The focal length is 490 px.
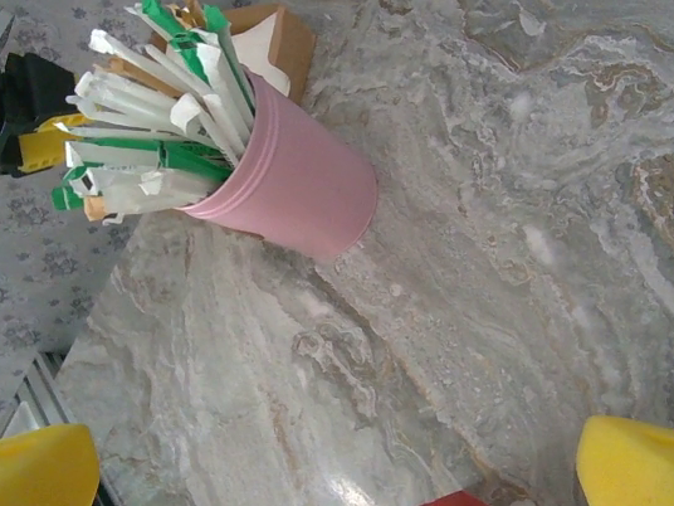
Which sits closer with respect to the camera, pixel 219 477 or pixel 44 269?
pixel 219 477

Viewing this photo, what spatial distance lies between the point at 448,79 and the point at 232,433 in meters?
0.38

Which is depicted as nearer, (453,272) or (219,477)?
(453,272)

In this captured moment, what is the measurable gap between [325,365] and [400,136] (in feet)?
0.69

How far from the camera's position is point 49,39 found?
0.52 meters

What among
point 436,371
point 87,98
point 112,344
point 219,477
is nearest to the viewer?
point 87,98

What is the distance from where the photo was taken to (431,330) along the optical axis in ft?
1.24

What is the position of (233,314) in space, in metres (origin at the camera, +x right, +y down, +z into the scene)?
(-0.105, 0.062, 0.495)

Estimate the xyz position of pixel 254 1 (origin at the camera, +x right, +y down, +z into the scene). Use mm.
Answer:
(-110, -335, 654)

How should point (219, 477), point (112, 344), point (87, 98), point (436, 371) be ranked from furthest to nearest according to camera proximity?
point (112, 344)
point (219, 477)
point (436, 371)
point (87, 98)

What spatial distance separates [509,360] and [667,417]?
0.310 feet

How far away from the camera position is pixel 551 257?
0.34m

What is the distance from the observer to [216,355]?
49.4 cm

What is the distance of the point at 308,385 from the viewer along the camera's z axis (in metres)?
0.43

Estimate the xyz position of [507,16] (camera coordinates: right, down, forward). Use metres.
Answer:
(0.140, -0.193, 0.403)

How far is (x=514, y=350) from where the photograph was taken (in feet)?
1.12

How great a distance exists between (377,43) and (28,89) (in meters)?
0.30

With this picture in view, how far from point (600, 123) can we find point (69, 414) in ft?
2.15

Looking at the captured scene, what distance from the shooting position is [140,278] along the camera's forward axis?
1.940 feet

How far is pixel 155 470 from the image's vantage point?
0.51 meters

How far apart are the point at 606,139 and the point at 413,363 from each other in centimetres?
21.2

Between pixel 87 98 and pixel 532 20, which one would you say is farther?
pixel 532 20

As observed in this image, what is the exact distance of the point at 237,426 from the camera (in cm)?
45.9
